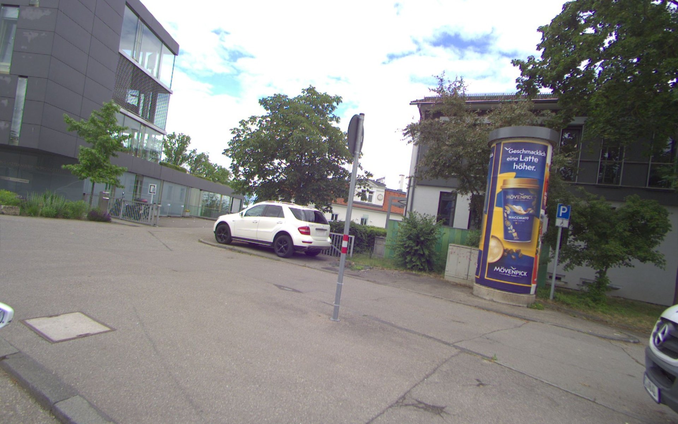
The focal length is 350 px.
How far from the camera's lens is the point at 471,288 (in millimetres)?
10878

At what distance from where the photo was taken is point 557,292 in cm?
1225

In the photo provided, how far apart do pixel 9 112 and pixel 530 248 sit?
22.4 m

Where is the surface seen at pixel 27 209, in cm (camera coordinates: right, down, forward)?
(-1323, -50, 1470)

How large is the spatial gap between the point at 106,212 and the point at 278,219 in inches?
381

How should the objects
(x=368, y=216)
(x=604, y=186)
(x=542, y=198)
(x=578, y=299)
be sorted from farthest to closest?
1. (x=368, y=216)
2. (x=604, y=186)
3. (x=578, y=299)
4. (x=542, y=198)

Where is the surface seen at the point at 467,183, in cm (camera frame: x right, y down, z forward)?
(406, -117, 1118)

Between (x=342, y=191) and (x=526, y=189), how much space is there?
8.12m

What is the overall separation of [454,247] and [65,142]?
19.5m

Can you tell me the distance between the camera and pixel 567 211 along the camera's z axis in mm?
10324

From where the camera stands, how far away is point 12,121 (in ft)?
53.9

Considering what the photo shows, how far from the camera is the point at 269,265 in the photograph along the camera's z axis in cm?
975

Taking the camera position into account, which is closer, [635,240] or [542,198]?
[542,198]

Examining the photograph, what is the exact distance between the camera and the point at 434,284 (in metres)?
9.82

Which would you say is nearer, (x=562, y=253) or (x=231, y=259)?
(x=231, y=259)

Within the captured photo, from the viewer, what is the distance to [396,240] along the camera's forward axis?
1318 cm

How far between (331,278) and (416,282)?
101 inches

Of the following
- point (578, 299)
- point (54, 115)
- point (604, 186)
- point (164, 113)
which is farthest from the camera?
point (164, 113)

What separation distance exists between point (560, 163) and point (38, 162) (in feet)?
83.2

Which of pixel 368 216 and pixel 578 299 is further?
pixel 368 216

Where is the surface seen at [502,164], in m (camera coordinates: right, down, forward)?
(4.04, -1.36, 8.67)

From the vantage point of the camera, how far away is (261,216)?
1220 centimetres

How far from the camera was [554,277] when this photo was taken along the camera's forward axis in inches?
597
